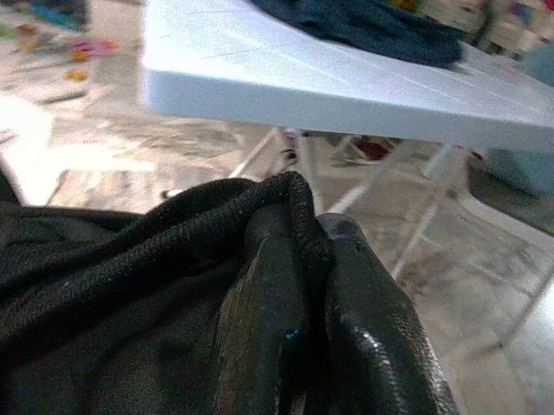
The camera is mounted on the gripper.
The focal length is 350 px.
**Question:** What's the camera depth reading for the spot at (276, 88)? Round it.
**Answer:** Around 0.33m.

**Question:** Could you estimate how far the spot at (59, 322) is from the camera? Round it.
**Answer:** Around 0.10m.

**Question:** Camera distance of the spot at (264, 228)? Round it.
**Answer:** Around 0.08m.

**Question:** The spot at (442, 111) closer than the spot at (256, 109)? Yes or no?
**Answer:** No.

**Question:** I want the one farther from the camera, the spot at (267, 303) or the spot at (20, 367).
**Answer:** The spot at (20, 367).

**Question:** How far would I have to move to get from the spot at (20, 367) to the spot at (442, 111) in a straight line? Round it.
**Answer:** Around 0.44m.

